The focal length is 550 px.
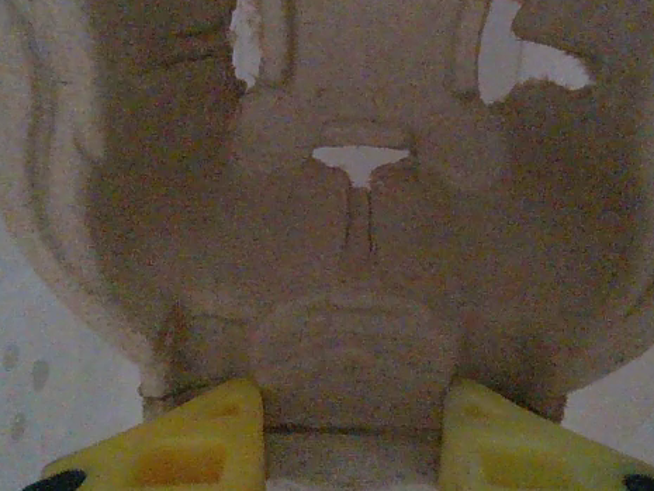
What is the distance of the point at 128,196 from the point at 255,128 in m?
0.029

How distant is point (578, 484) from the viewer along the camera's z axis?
65 mm

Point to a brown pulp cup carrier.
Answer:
[362, 159]

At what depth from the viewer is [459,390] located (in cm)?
8.8

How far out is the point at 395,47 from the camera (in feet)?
0.331

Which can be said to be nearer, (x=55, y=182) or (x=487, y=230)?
(x=55, y=182)

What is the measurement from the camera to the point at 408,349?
0.289 feet

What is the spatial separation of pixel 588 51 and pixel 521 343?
0.048 metres

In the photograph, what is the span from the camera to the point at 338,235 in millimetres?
93

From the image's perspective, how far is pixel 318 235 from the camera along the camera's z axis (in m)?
0.093

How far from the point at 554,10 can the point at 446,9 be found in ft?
0.062

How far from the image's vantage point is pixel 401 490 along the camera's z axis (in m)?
0.089

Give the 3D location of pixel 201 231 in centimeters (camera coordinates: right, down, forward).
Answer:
(-2.1, -0.3, 9.5)

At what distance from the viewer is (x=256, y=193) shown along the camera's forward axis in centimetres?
10.0

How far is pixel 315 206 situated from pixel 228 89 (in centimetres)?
2.7

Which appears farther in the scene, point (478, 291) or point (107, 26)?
point (478, 291)

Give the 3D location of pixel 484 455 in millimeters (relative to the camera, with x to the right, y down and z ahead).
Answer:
(20, 27, 71)
